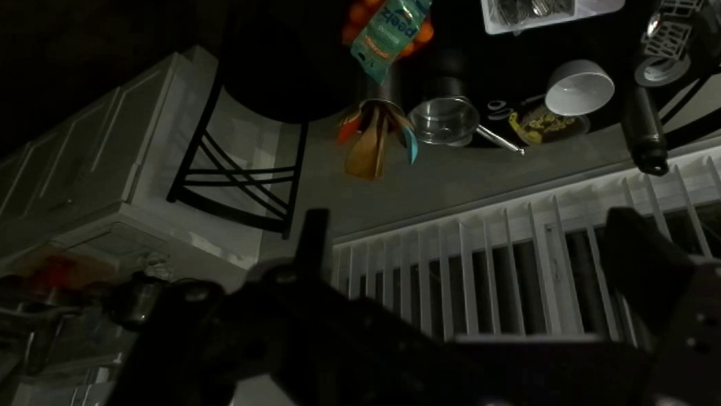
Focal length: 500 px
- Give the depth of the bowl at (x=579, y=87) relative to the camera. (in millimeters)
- ~1301 millimeters
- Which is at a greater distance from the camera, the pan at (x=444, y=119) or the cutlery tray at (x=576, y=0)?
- The pan
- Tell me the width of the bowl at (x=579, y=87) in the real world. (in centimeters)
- ~17.3 centimeters
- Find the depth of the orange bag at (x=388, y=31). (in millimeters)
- ~1191 millimeters
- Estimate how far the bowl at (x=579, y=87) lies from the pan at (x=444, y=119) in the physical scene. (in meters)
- ~0.376 meters
